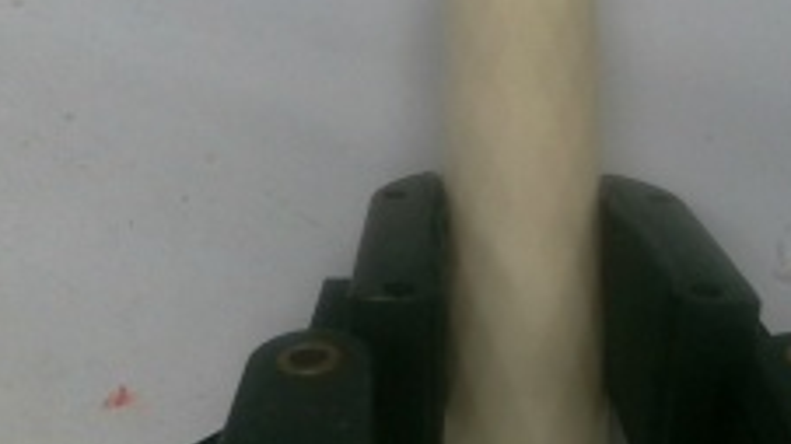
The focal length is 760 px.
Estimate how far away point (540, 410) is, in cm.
8.3
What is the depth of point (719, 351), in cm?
7.2
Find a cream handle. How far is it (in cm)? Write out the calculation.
Pixel: (519, 204)
Edges: (453, 220), (596, 220)
Span in pixels = 596 - 453 = 143 px
Actual span ≈ 1.7 cm
Distance = focal length × actual span / span in pixels = 760 × 1.7 / 143 = 9.0 cm
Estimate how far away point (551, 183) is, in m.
0.091
